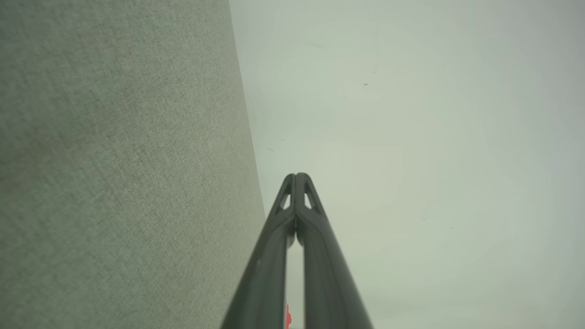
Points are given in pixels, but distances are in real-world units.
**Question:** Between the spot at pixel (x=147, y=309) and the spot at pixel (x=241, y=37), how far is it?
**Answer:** 0.491 metres

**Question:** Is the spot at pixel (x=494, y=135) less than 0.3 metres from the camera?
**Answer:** Nope

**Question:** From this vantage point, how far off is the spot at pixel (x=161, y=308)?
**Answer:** 0.188 metres

